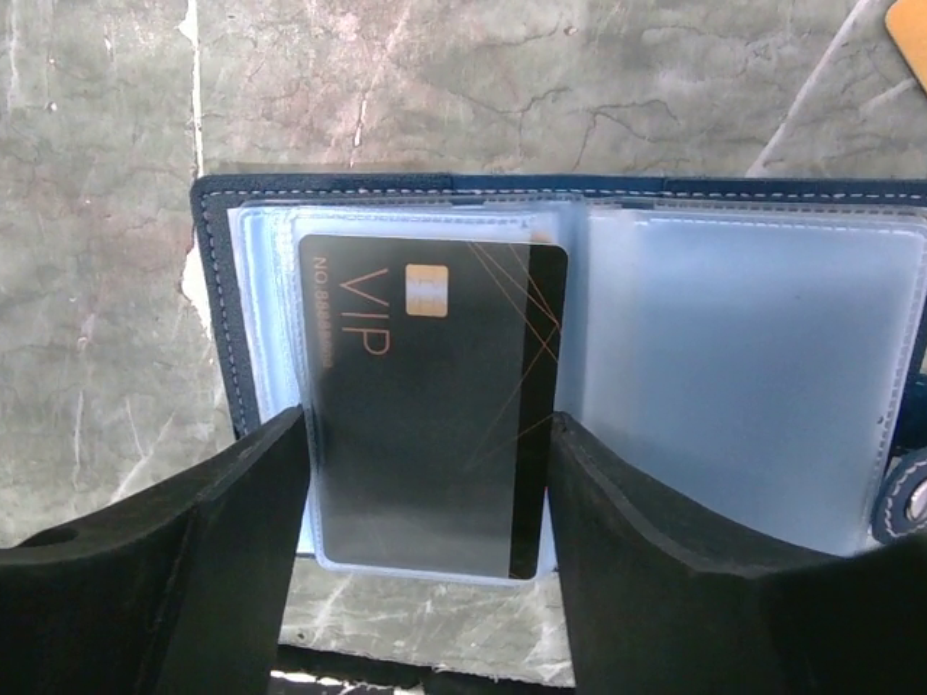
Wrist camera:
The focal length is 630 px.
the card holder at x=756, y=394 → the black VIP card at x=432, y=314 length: 3 inches.
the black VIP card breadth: 2 inches.
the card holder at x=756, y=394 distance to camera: 5 inches.
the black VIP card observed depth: 5 inches.
